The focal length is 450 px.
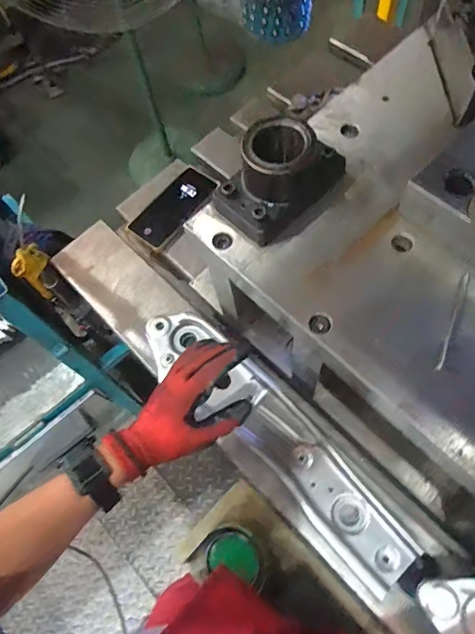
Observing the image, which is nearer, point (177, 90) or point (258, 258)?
point (258, 258)

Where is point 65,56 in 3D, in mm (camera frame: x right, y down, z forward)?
(-792, -1198, 2061)

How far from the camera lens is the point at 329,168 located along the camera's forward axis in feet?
1.516

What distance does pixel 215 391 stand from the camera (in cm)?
58.5

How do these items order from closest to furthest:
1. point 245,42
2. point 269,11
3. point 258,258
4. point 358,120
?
point 269,11, point 258,258, point 358,120, point 245,42

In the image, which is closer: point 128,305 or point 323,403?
point 323,403

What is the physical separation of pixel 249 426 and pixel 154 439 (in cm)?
15.9

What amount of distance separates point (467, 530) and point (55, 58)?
2378 mm

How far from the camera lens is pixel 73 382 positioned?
1004mm

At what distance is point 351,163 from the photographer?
0.486m

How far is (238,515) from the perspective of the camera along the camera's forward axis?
59.2cm

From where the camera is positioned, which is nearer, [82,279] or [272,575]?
[272,575]

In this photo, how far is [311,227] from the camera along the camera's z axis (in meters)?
0.463

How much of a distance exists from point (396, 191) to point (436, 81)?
0.155 meters

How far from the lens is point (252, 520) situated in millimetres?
587

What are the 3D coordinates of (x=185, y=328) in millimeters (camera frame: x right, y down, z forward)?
(-73, 16, 630)

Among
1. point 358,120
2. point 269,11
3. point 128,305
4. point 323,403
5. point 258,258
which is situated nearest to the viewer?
point 269,11

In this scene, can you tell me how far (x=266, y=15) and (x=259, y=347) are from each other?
1.248 feet

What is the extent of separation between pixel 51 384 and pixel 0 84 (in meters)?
1.771

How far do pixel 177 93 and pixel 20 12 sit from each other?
746 millimetres

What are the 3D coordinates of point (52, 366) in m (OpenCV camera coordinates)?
(-0.434, 0.115, 1.050)

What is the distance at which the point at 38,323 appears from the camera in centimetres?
101.6

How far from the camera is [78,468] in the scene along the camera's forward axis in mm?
430
